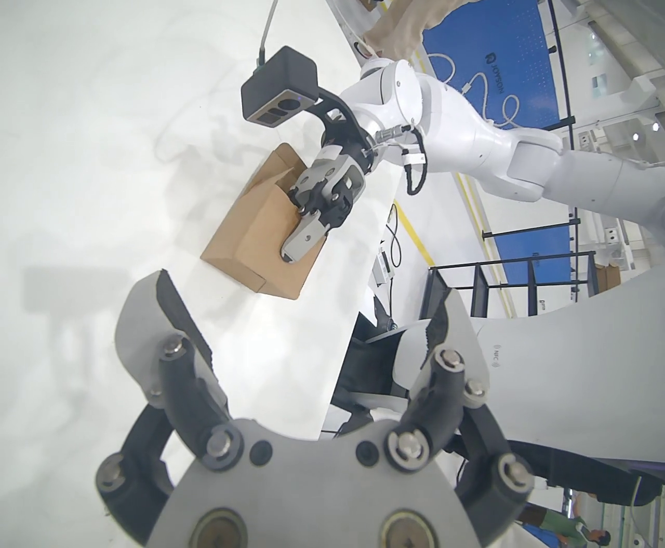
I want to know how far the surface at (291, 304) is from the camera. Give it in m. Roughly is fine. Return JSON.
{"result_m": 0.4}
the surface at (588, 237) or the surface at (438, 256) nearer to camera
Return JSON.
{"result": "surface at (438, 256)"}
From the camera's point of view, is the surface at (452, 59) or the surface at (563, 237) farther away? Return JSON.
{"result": "surface at (563, 237)"}
